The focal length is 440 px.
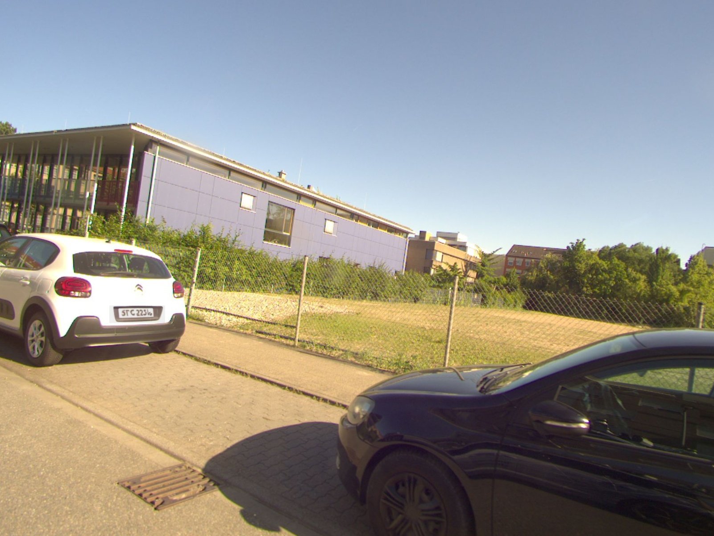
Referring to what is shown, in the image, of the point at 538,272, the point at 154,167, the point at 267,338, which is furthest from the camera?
the point at 538,272

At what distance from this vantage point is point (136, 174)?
27.9 m

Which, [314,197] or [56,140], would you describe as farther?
[314,197]

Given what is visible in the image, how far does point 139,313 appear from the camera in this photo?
18.7 ft

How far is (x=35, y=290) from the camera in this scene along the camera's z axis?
533 centimetres

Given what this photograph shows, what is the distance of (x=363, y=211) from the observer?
132 ft

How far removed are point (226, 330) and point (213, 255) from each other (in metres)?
7.88

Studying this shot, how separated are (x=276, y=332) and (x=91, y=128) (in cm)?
2268

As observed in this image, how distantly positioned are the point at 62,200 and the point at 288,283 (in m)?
18.2

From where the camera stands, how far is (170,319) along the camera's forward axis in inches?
237

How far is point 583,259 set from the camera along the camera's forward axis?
2249 inches

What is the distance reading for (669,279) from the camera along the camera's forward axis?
60181 mm

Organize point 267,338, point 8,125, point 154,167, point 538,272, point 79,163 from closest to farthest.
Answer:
point 267,338, point 154,167, point 79,163, point 538,272, point 8,125

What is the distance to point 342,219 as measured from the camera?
38.2 m

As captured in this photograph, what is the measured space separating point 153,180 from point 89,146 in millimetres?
7197

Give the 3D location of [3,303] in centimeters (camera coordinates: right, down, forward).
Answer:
(-448, 45, 591)

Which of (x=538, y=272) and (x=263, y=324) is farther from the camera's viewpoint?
(x=538, y=272)

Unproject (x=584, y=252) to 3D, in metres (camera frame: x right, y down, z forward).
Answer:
(31.31, -2.11, 58.56)

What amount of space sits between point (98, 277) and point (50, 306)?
1.85 feet

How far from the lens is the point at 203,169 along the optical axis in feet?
93.3

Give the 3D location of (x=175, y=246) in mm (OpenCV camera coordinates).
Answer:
(-6242, -686, 15703)

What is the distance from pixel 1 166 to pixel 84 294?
42.0 meters

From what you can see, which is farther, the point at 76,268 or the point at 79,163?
the point at 79,163
